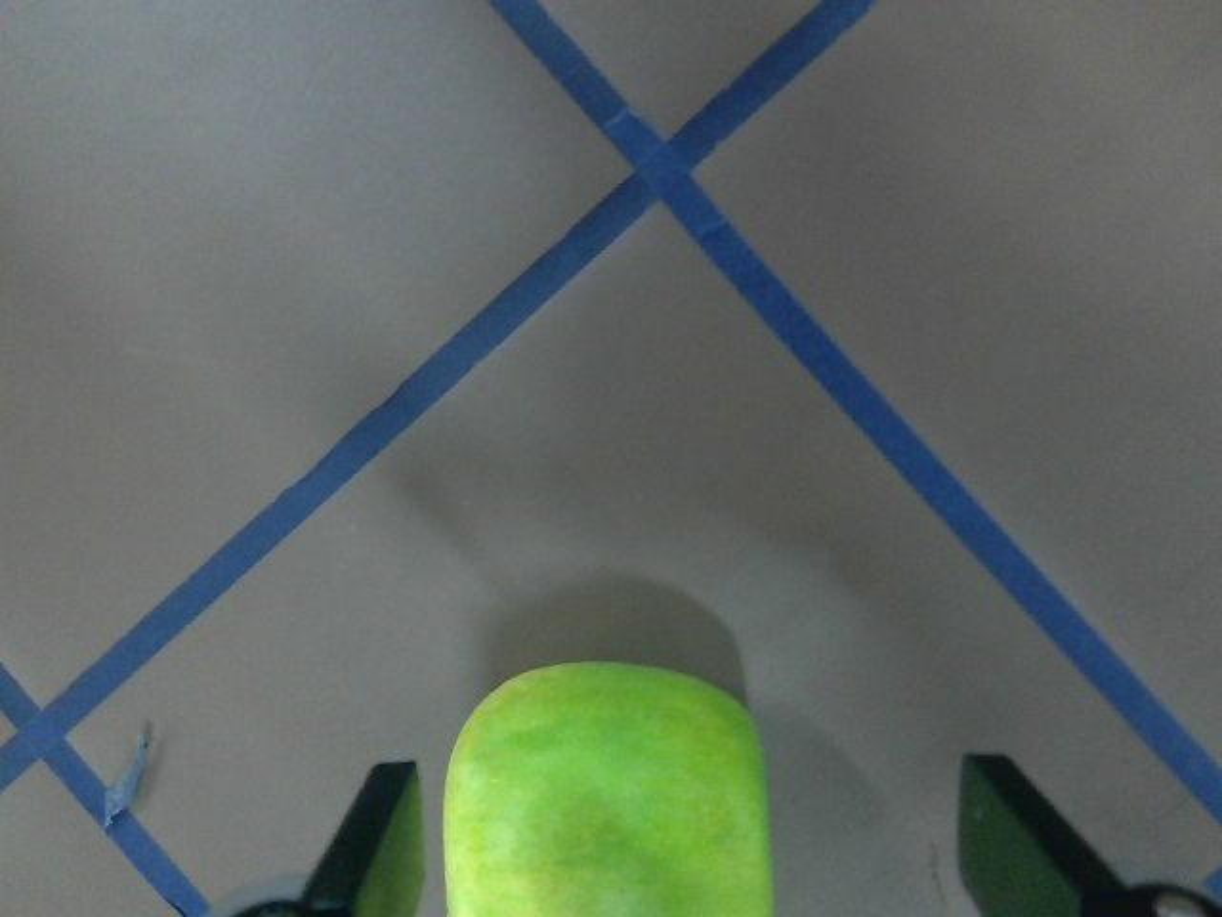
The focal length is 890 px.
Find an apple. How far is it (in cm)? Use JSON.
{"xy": [608, 797], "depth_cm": 19.6}
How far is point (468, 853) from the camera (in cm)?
20.1
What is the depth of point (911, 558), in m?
0.23
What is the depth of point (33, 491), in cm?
24.8
